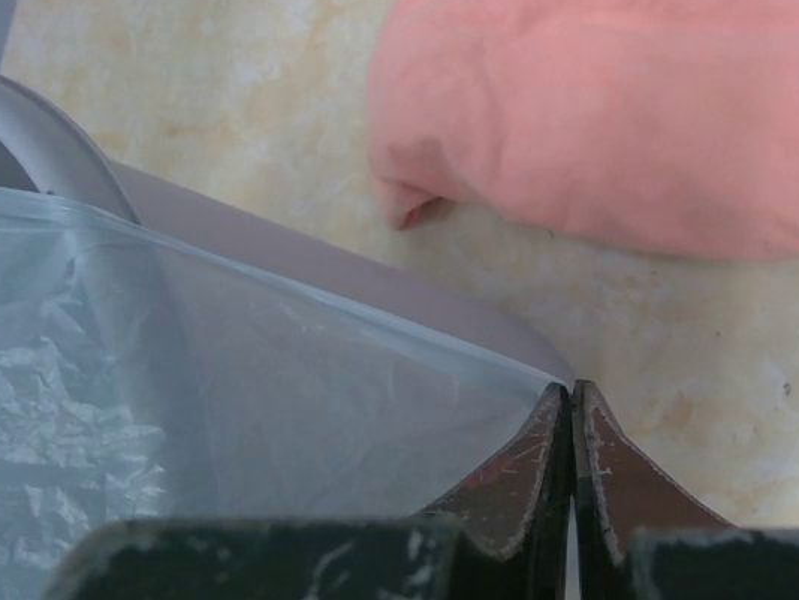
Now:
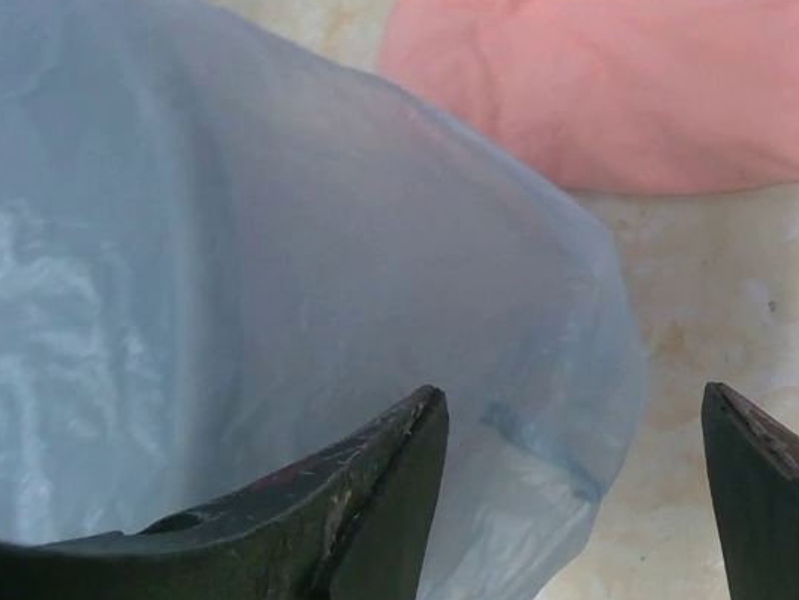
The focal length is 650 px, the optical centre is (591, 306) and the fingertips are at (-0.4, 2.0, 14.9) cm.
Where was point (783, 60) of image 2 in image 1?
out of view
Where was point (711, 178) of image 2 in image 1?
[732, 245]
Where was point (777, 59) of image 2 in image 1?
out of view
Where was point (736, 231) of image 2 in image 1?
[755, 304]
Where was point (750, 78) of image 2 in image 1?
[783, 142]
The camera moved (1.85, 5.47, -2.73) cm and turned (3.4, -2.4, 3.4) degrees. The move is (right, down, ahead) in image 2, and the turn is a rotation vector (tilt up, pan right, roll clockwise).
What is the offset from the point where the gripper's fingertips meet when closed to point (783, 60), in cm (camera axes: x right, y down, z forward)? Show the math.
Same point in image 1: out of view, so can't triangulate
Estimated depth ≈ 34.2 cm
Right of the camera ≈ 10.2 cm
Down from the camera ≈ -13.1 cm
Offset = (right, down, depth) - fingertips = (10.2, -13.1, 34.2) - (-0.4, 2.0, 14.9) = (10.6, -15.1, 19.3) cm
Would closing now pinch that exact spot? no
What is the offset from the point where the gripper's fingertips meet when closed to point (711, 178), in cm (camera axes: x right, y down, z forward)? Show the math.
Same point in image 1: (732, 245)
Lens distortion: small
With the camera's turn undone = (732, 245) rotated by (-3.4, 2.4, -3.4) degrees = (757, 274)
Parallax in y = 274 - 178 = 96 px
Pixels from centre = 274 - 306 = -32 px
Depth = (focal length × move down - pixels from centre × move ahead) / parallax = (650 × 5.47 - (-32) × (-2.73)) / 96 = (3555.5 - 87.36) / 96 = 3468.14 / 96 = 36.1 cm
Right of the camera = (x - centre x) × depth / focal length = (711 - 591) × 36.1 / 650 = 6.7 cm
Down from the camera = (y - centre y) × depth / focal length = (178 - 306) × 36.1 / 650 = -7.1 cm
Offset = (right, down, depth) - fingertips = (6.7, -7.1, 36.1) - (-0.4, 2.0, 14.9) = (7.1, -9.1, 21.2) cm
Would closing now pinch that exact spot? no
